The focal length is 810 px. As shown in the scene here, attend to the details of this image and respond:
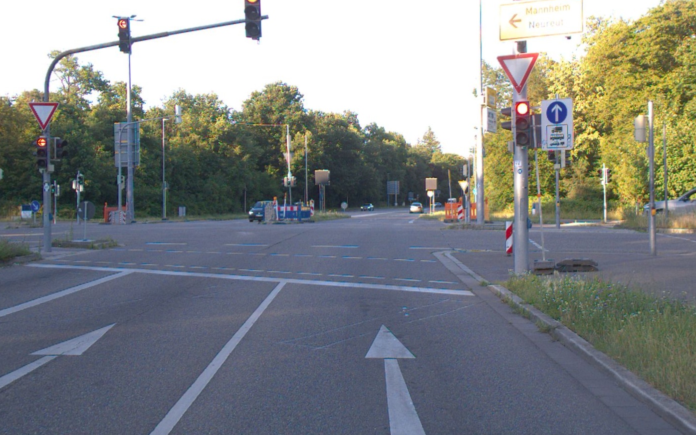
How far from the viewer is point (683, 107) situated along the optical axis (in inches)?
2276

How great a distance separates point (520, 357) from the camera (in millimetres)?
7824

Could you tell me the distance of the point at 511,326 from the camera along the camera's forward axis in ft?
31.6

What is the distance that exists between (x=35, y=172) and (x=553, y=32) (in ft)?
230

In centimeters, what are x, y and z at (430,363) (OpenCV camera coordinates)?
(77, 129, 746)

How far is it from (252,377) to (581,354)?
10.9 feet

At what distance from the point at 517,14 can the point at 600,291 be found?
602 cm

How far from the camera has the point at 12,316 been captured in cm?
1035

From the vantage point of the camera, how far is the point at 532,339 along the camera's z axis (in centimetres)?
871

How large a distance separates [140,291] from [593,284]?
714 centimetres

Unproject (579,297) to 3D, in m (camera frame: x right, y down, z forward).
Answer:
(2.88, 0.95, 9.99)

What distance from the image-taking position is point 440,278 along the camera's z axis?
1490 cm

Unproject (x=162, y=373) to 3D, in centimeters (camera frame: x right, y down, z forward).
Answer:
(-160, 128, 702)

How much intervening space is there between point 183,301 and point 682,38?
61.0 m

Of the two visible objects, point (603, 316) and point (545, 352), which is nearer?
point (545, 352)

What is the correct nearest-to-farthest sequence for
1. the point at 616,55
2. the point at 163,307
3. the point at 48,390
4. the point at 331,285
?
1. the point at 48,390
2. the point at 163,307
3. the point at 331,285
4. the point at 616,55

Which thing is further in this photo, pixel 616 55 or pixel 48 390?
pixel 616 55

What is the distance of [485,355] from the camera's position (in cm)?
783

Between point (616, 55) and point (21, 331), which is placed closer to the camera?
point (21, 331)

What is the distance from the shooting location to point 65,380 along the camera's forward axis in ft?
22.2

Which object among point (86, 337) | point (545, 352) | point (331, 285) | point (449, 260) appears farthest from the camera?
point (449, 260)

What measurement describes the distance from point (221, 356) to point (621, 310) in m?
4.74

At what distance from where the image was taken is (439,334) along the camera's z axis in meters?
9.04
